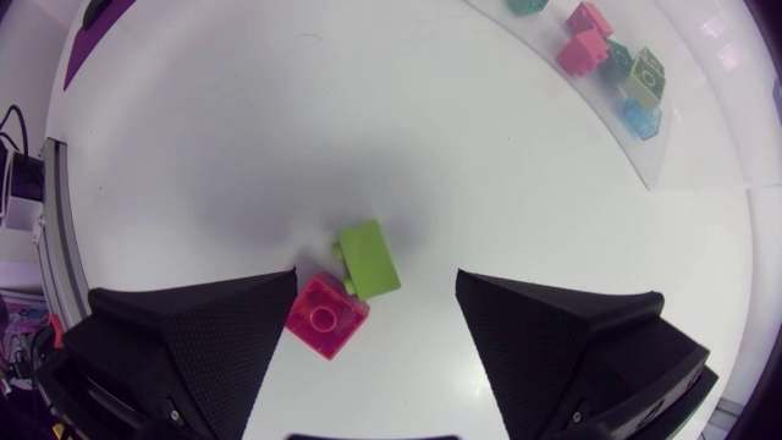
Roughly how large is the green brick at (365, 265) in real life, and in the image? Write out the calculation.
Real span ≈ 3.1 cm
Edge pixels: (351, 226), (376, 295)
Span in the image = √((376 − 351)² + (295 − 226)²) = 73 px
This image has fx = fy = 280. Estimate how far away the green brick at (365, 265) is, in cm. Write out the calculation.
Distance = focal length × real span ÷ span in the image = 280 × 3.1 ÷ 73 = 11.9 cm
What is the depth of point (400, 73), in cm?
16.0
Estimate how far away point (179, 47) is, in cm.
17.3
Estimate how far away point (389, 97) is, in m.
0.158
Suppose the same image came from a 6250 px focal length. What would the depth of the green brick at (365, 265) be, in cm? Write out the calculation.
Distance = focal length × real span ÷ span in the image = 6250 × 3.1 ÷ 73 = 265.4 cm
